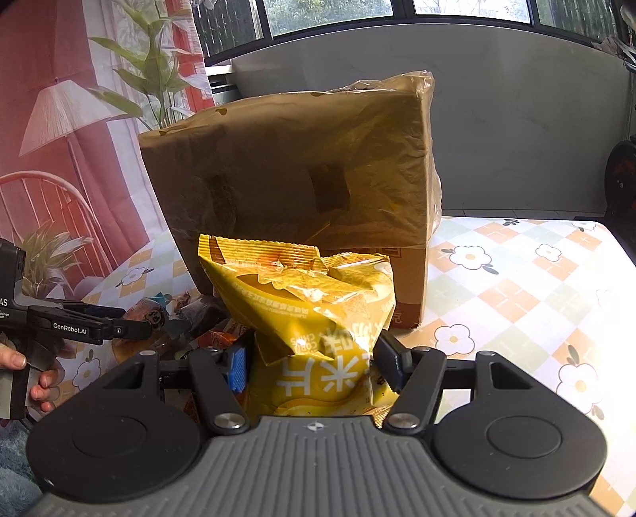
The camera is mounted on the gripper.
| viewer distance to the surface at <183, 384> | 85 millimeters. |
| viewer distance to the big cardboard box at <294, 179> | 225 millimeters. |
| viewer distance to the surface at <412, 217> | 210 millimeters. |
| viewer distance to the surface at <345, 156> | 199 millimeters. |
